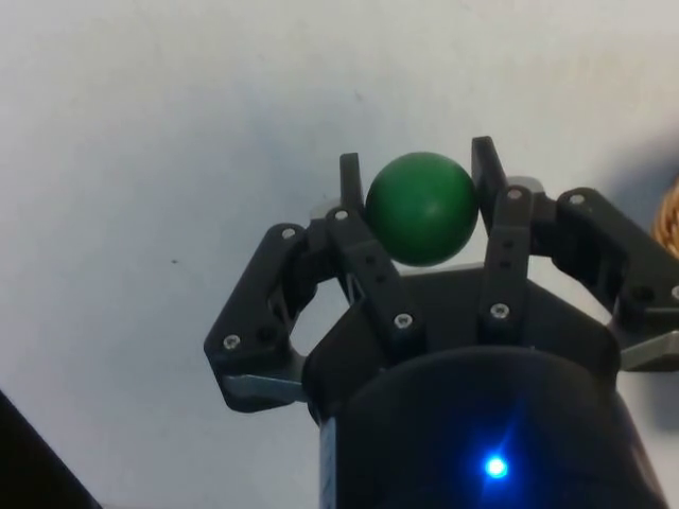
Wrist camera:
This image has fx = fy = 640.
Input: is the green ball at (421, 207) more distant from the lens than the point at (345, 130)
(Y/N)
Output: N
